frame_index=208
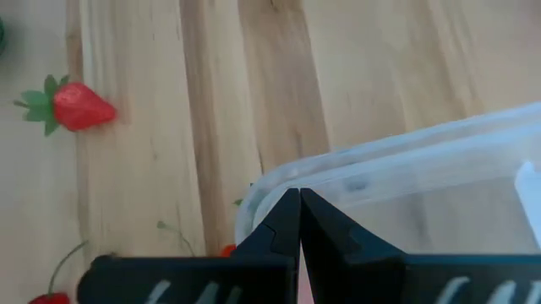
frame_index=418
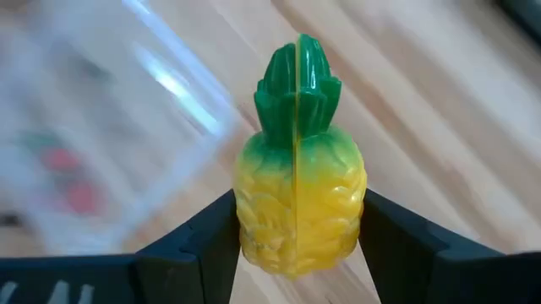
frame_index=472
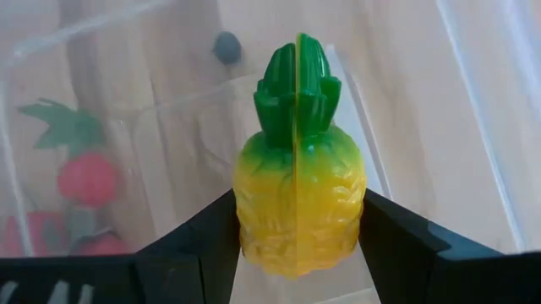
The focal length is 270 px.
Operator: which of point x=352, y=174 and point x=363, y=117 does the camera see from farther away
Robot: point x=363, y=117
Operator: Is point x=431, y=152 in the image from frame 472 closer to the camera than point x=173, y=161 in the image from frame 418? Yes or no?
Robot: yes
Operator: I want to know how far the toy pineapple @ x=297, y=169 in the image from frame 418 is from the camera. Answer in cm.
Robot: 7.7 centimetres
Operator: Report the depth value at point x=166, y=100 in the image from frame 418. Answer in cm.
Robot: 27.3 centimetres
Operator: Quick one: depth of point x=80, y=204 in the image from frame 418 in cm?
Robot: 27.6 centimetres
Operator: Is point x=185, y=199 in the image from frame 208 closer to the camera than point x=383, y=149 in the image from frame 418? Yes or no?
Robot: yes
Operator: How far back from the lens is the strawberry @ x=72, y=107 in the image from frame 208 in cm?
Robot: 17.8 centimetres
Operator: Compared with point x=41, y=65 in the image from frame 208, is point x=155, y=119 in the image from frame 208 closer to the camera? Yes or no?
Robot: yes
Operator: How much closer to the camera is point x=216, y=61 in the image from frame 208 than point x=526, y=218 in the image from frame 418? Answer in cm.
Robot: 5.5 centimetres
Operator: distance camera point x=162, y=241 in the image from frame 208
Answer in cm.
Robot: 18.0 centimetres
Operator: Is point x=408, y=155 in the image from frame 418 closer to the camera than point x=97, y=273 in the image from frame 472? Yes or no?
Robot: no
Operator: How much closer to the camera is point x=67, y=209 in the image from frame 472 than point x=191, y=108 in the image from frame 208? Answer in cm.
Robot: 3.7 centimetres
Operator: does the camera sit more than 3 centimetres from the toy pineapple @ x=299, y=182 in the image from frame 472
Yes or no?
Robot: yes
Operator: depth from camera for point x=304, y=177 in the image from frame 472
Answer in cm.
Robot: 7.7 centimetres
